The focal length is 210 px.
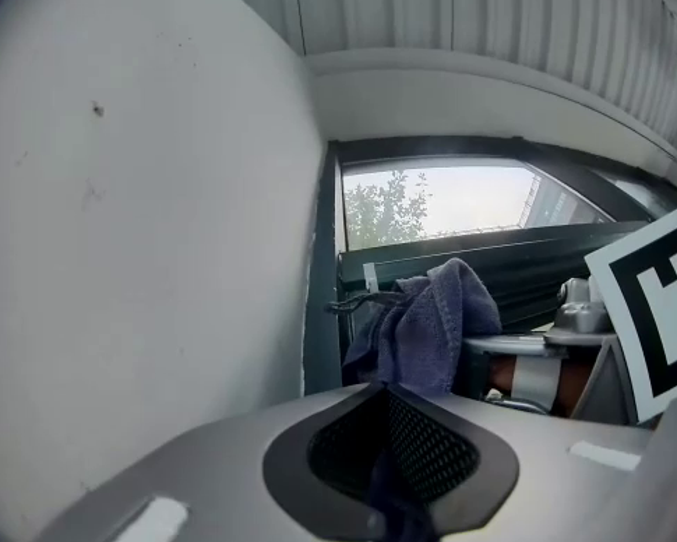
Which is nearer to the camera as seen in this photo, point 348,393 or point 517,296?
point 348,393

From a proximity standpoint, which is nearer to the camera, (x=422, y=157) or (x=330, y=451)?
(x=330, y=451)

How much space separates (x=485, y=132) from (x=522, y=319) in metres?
1.05

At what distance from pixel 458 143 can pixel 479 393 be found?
1085 millimetres

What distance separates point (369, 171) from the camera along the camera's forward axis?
87.8 cm

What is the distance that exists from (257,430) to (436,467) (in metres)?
0.07

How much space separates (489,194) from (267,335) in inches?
49.70

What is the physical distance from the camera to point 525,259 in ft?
0.61

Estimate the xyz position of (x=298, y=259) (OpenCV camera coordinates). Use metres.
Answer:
(-0.044, -0.013, 0.234)

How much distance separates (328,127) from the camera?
808 millimetres

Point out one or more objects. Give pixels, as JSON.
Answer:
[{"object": "cloth", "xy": [427, 326]}]

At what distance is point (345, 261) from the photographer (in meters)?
0.28

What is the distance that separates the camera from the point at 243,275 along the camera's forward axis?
12.7cm

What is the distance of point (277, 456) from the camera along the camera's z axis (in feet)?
0.17

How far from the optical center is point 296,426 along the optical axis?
67 millimetres

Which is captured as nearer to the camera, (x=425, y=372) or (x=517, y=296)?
(x=425, y=372)

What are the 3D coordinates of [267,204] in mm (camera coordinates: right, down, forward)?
(-62, -57, 180)

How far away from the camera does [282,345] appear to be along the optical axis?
15.3 centimetres
